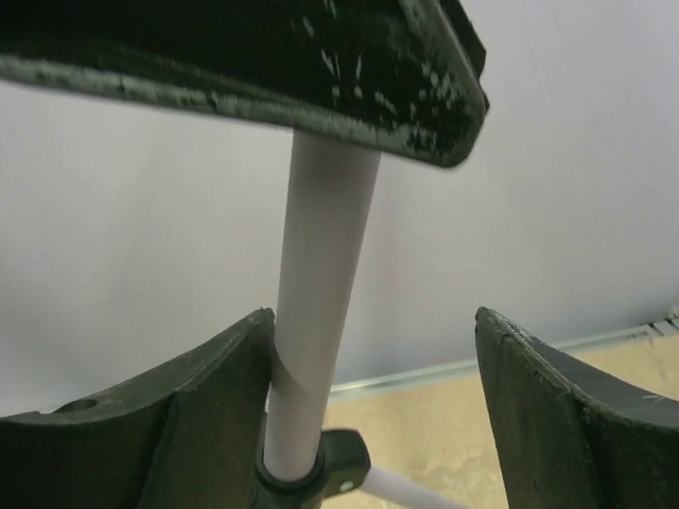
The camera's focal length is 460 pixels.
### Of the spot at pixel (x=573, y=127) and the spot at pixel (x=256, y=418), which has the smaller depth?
spot at pixel (x=256, y=418)

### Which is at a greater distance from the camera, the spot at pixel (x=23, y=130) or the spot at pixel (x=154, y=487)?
spot at pixel (x=23, y=130)

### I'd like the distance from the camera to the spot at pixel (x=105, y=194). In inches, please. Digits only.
17.7

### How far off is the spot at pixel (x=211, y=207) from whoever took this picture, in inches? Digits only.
18.4

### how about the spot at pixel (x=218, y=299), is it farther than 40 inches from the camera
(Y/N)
N

